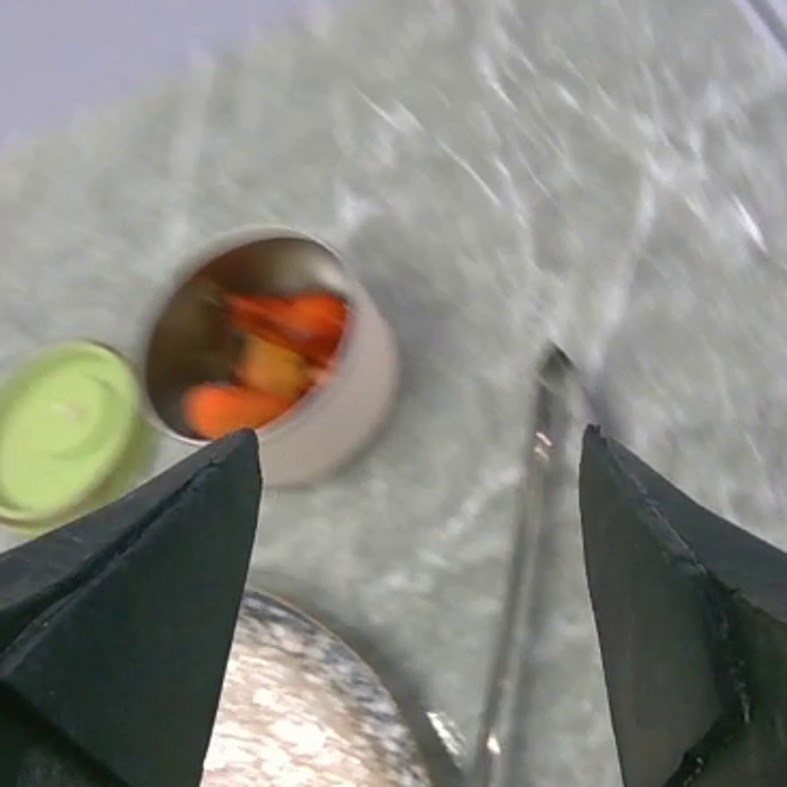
- Along the approach axis only, how far from the fingertips to the lid (m)? Return JSON.
- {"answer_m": 0.179}
- gripper to the large speckled grey plate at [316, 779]: go left or go right? Return JSON.
- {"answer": "left"}
- Looking at the image, how far left or right of the fingertips is the lid (m)? Return JSON. Positive means right.
- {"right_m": -0.212}
